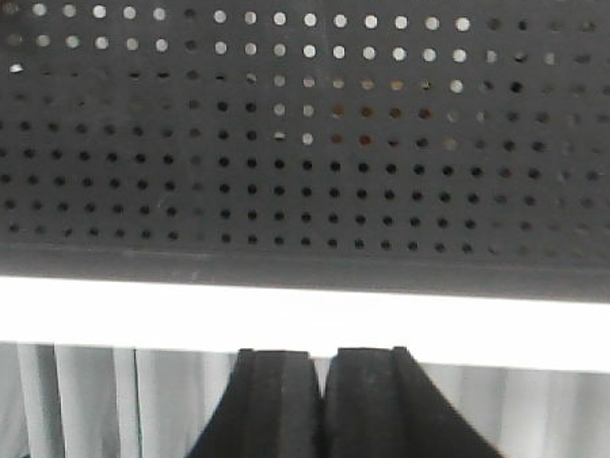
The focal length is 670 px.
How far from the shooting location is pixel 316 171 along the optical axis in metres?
0.38

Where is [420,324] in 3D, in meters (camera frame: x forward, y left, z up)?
(0.398, -0.069, -0.057)

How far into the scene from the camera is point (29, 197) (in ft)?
1.32

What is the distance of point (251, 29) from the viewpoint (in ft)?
1.17

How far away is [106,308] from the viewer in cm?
41.0

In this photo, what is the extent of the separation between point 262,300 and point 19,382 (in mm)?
1112

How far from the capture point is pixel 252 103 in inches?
14.81

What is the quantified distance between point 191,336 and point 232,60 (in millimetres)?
162

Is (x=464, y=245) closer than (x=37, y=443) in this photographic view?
Yes

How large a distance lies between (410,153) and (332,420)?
0.30 meters

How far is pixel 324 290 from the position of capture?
16.25 inches

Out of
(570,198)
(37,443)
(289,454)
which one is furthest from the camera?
(37,443)

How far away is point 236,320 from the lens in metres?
0.40

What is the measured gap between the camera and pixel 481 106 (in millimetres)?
362

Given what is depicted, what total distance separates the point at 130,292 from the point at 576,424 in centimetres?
110.2

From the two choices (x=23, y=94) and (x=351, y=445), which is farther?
(x=23, y=94)

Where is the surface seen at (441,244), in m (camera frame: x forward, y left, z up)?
(0.400, -0.081, -0.009)

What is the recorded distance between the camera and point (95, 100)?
0.38 m

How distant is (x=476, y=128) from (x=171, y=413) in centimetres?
108.9

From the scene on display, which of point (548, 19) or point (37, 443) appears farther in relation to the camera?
point (37, 443)

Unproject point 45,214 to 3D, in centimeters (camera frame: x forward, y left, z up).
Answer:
(40.5, 15.4, 0.9)

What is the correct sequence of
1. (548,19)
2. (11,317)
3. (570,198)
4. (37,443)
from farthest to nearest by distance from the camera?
(37,443)
(11,317)
(570,198)
(548,19)

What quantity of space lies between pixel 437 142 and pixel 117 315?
214 mm
